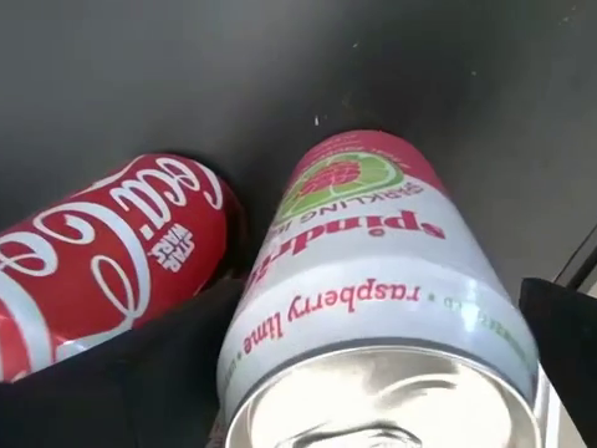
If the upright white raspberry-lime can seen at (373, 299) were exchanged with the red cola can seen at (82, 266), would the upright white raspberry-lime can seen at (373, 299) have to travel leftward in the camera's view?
yes
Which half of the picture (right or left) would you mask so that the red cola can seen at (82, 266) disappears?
left
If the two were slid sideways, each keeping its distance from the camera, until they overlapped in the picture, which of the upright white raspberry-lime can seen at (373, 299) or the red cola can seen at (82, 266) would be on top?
the upright white raspberry-lime can
